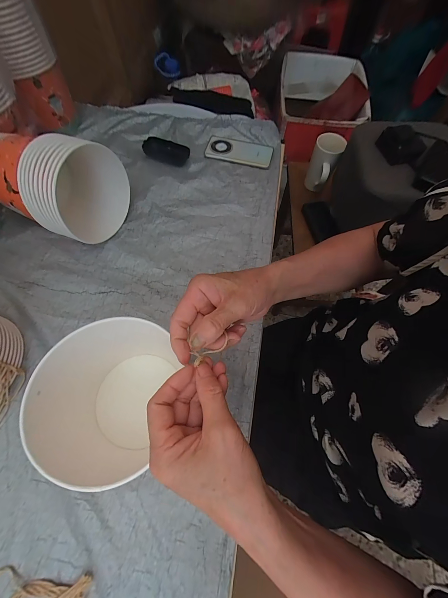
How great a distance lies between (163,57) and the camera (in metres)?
1.019

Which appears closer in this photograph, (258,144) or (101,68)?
(258,144)

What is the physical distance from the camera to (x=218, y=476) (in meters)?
0.182

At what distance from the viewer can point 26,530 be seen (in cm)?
30.9

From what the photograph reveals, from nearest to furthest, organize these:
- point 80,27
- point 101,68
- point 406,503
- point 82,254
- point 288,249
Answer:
point 406,503 → point 82,254 → point 80,27 → point 101,68 → point 288,249

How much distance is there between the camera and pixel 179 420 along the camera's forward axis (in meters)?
0.227

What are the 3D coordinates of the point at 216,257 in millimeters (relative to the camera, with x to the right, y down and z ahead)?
(-15, -82, 487)

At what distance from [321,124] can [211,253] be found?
3.163 feet

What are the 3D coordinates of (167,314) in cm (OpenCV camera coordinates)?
(-9.9, 2.7, 43.5)

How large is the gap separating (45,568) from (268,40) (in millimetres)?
1620

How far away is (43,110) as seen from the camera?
53.6cm

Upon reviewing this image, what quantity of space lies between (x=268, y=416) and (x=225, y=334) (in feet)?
0.739

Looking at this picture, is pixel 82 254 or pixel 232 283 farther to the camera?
pixel 82 254

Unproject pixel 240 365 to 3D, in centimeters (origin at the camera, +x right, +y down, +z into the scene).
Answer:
(2.8, 10.9, 40.2)

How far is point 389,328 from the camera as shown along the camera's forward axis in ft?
0.856

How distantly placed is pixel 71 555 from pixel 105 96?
1.297 meters

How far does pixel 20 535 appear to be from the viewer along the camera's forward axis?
0.307m

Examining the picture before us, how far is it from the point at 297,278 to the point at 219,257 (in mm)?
215

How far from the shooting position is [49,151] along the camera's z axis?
1.177ft

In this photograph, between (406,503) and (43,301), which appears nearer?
(406,503)

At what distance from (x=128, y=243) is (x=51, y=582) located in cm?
48.5

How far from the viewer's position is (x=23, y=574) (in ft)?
0.958

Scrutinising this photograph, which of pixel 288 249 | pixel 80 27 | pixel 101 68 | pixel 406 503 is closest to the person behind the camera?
pixel 406 503
